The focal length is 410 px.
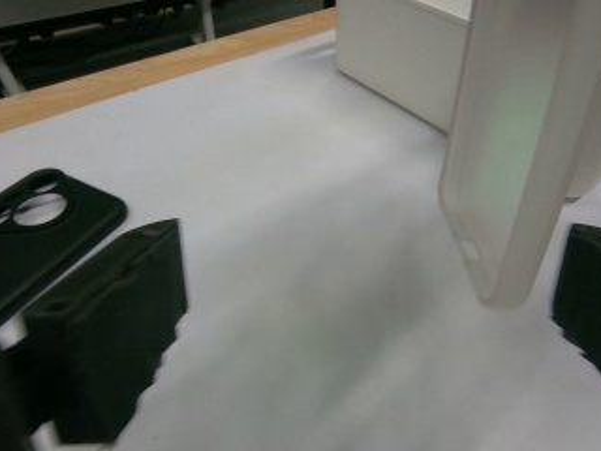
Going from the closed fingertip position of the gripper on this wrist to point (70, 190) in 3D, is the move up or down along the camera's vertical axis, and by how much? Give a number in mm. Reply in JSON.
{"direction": "up", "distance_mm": 30}

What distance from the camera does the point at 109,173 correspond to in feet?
1.004

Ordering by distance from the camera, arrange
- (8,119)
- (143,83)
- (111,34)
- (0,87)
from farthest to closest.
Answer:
(111,34) > (0,87) > (143,83) > (8,119)

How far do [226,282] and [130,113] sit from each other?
20.3cm

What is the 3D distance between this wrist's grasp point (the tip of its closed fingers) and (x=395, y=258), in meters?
0.146

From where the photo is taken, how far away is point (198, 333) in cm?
21.8

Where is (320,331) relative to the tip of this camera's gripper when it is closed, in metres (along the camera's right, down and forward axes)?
(-0.008, 0.049, 0.106)

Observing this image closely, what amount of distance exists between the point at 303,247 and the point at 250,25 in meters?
2.062

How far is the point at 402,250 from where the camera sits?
0.256 meters

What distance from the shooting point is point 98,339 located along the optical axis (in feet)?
0.212

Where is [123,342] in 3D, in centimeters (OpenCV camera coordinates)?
(-2.9, 2.0, 7.0)

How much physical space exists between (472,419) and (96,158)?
0.304m

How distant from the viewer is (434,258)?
251 mm

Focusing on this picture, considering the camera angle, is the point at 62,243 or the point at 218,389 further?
the point at 62,243

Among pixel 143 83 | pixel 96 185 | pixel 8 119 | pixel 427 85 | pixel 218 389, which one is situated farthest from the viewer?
pixel 143 83

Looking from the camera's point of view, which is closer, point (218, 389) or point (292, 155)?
point (218, 389)

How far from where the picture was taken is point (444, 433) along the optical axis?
18.2cm

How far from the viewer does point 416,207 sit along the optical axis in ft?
0.925

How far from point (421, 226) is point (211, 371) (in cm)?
15.8

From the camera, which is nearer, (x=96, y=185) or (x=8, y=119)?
(x=96, y=185)

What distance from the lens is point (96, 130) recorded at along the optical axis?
343mm

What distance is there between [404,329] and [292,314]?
0.062 m

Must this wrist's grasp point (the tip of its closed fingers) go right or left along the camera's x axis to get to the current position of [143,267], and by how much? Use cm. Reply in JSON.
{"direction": "left", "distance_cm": 4.7}

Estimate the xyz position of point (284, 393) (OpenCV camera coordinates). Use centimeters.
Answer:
(-0.7, 8.1, 19.6)

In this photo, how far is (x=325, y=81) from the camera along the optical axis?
40.1 cm

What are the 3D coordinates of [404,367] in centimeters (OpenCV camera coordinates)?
(5.3, 7.2, 20.4)

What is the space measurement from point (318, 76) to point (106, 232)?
254mm
